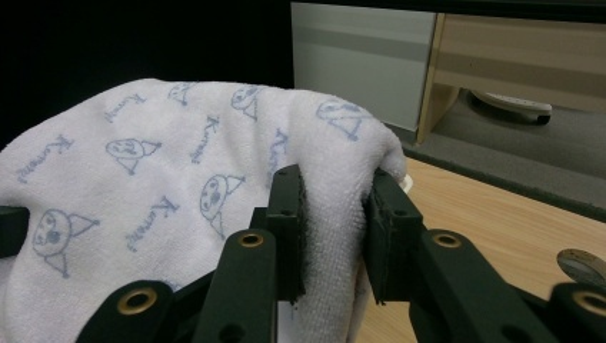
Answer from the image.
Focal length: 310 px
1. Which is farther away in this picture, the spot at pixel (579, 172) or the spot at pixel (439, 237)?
The spot at pixel (579, 172).
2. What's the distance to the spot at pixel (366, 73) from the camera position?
Around 143.4 centimetres.
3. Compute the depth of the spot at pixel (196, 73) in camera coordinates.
Around 115.3 centimetres.
